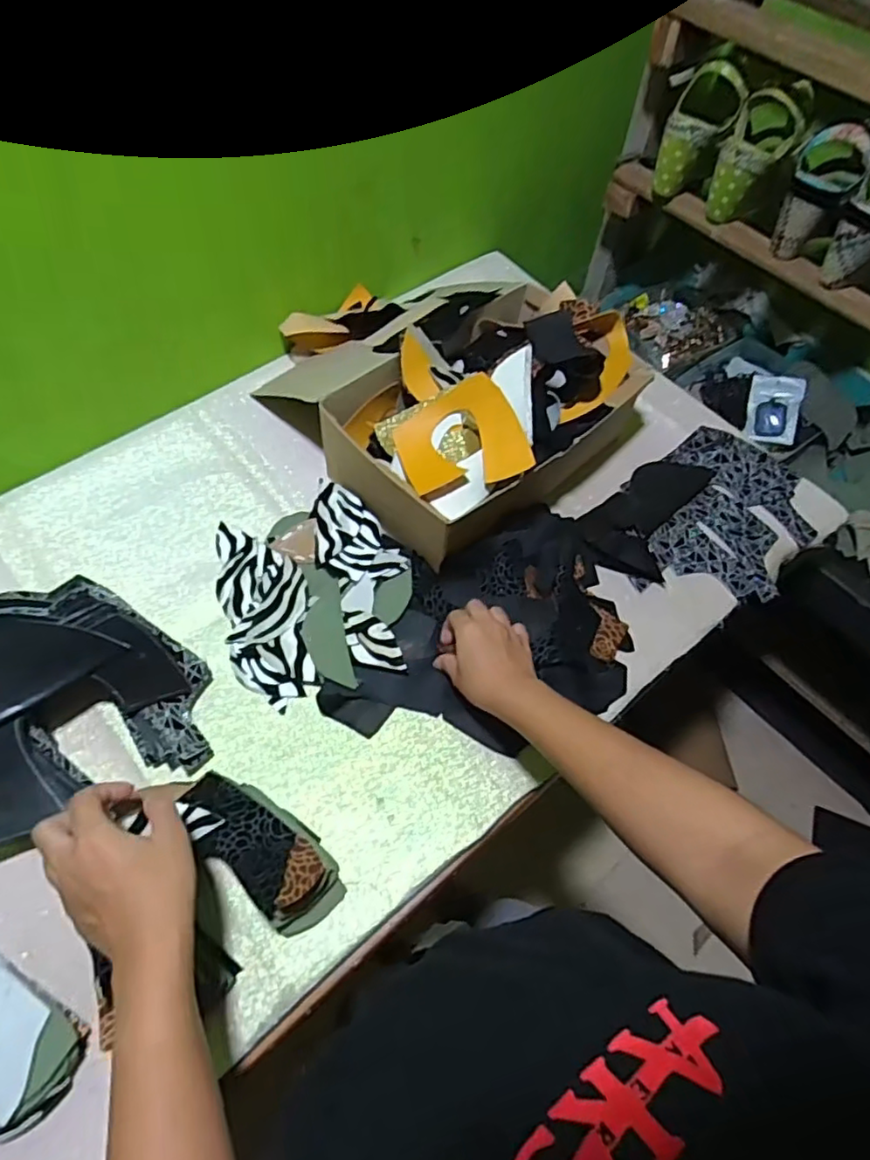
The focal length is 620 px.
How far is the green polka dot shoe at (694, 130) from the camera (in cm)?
78.5
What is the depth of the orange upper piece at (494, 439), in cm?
61.8
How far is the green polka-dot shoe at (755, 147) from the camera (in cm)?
76.9
